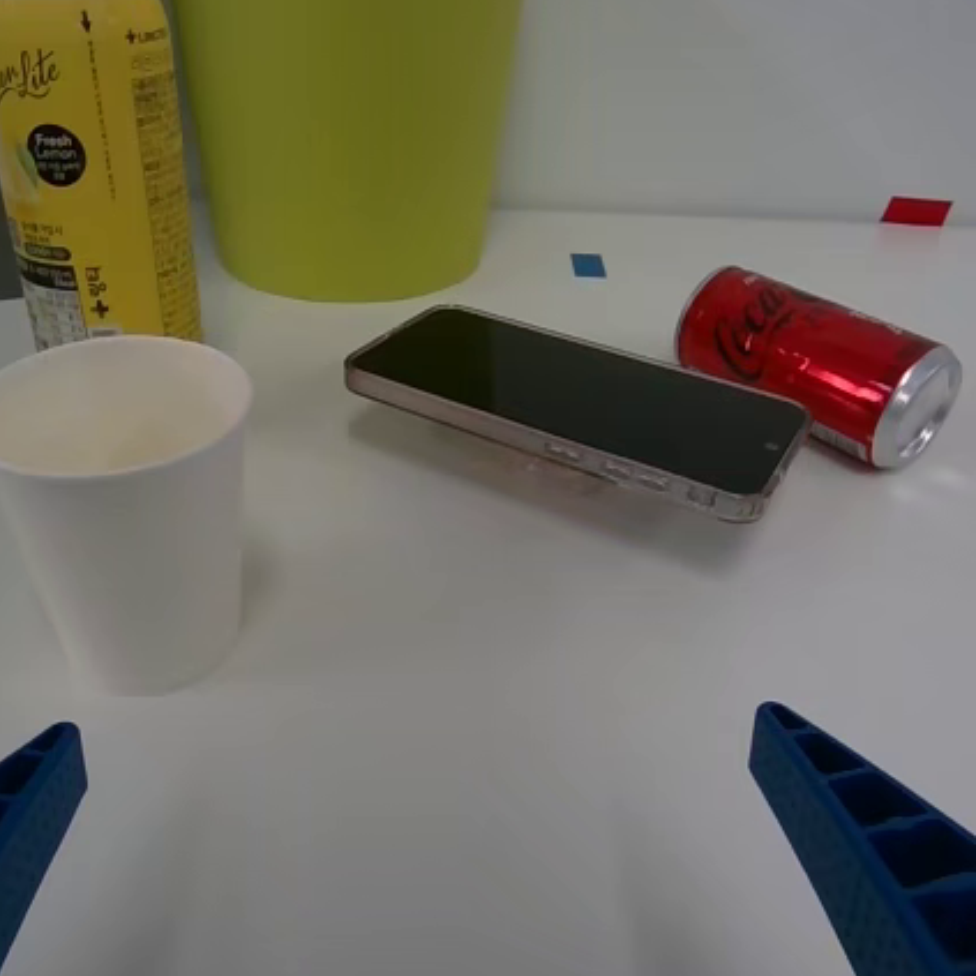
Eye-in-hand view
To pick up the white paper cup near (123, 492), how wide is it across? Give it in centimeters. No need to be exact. 6
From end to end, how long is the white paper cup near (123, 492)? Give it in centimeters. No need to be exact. 10
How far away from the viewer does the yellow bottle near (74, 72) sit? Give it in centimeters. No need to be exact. 28
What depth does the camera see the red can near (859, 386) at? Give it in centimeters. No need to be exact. 35
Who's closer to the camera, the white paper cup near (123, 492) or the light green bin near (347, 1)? white paper cup
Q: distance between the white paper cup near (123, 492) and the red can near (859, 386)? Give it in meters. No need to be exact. 0.28
